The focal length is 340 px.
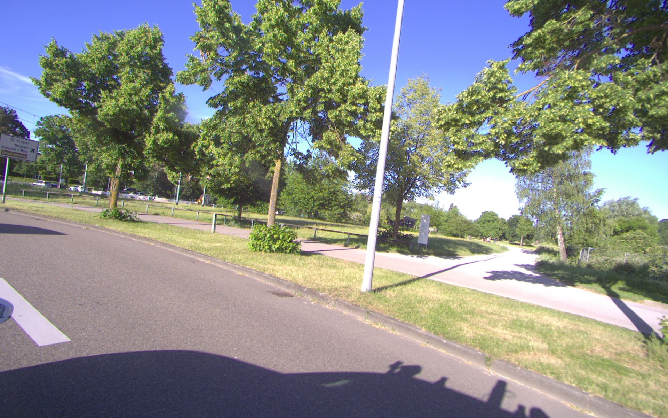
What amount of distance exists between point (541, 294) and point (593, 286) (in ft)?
13.7

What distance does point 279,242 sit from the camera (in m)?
11.1

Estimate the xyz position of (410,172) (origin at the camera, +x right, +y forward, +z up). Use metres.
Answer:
(3.32, 15.30, 1.97)

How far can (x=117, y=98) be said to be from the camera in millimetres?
15387

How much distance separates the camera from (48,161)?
76230 millimetres

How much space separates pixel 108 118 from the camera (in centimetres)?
1509

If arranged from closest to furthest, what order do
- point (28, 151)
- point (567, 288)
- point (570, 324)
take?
point (570, 324) < point (567, 288) < point (28, 151)

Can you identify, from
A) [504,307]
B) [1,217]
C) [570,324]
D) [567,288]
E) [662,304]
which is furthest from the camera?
[1,217]

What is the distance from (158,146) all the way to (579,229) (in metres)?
32.7

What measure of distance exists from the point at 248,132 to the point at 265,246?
3.48 meters

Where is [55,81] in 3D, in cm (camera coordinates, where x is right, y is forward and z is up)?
(-1153, 1413, 541)

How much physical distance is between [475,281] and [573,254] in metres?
30.7

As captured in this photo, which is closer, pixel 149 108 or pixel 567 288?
pixel 567 288

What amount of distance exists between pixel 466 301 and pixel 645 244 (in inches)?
1624

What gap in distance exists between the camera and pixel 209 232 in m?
16.2

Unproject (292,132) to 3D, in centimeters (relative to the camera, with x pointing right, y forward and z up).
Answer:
(-128, 1034, 249)

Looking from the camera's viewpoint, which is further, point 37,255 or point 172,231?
point 172,231

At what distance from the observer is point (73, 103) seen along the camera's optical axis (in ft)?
47.8

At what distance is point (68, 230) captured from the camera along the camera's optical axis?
1163 centimetres

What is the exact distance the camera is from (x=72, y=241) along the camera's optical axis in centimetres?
934

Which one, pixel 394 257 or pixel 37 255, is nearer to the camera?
pixel 37 255

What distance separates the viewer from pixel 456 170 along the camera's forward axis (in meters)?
6.25

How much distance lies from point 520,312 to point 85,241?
11.4 metres
